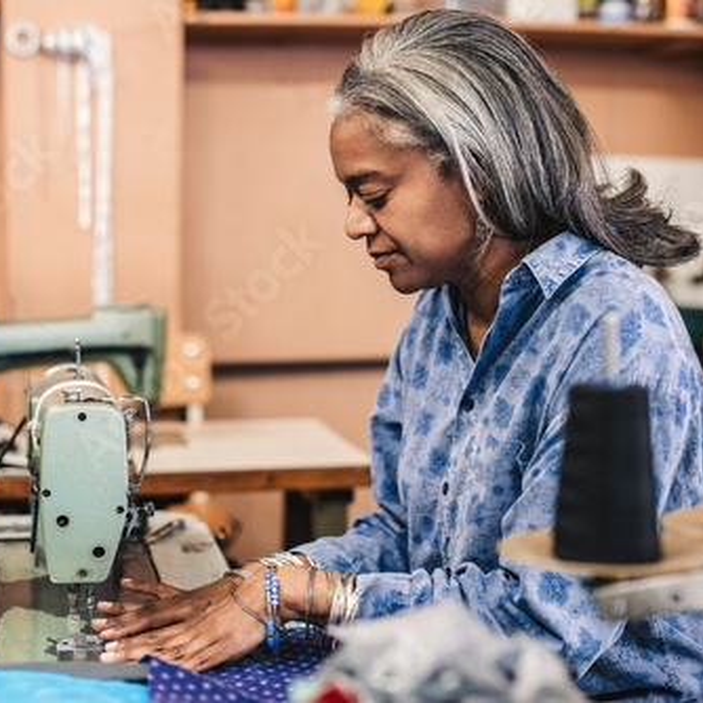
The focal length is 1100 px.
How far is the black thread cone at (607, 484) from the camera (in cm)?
85.1
